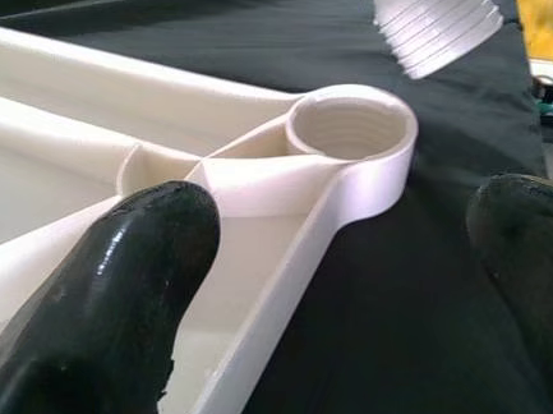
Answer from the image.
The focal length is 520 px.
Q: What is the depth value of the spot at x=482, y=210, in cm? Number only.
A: 9.3
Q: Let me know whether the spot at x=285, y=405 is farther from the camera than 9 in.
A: No
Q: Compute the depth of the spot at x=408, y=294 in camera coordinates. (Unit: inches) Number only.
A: 7.5
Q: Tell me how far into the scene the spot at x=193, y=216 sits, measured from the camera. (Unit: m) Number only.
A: 0.088
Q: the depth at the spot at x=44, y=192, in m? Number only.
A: 0.212
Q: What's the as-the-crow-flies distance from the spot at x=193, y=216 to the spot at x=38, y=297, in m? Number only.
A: 0.028
